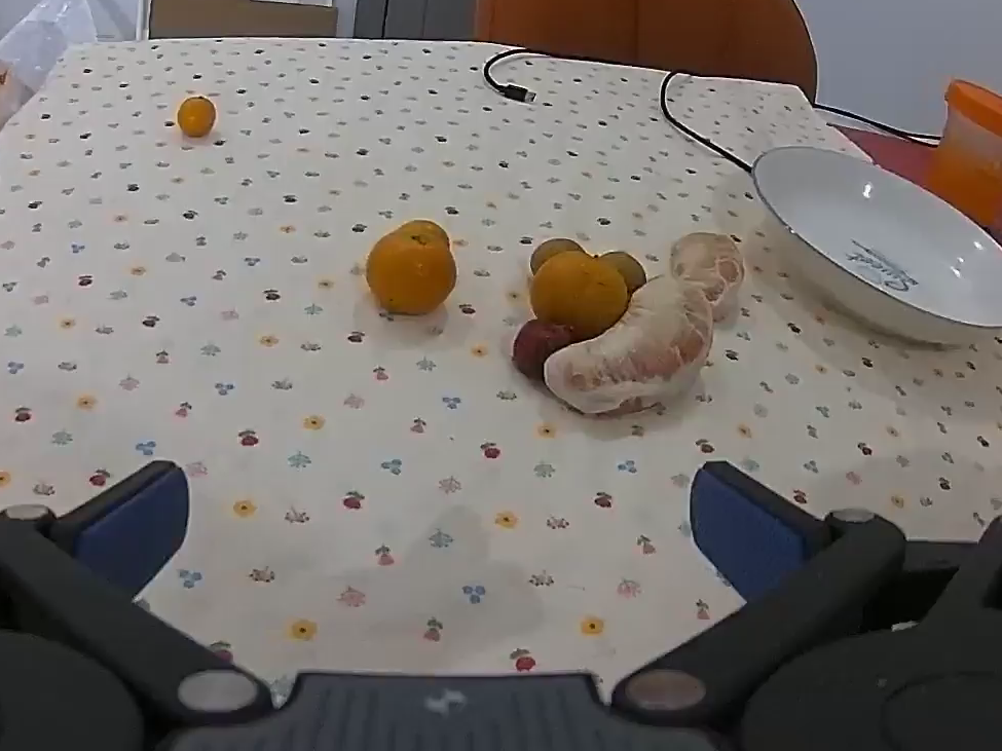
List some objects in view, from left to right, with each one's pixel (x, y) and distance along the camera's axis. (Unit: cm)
1. peeled mandarin segment: [662, 343]; 30.1 cm
2. peeled mandarin segment: [714, 263]; 37.3 cm

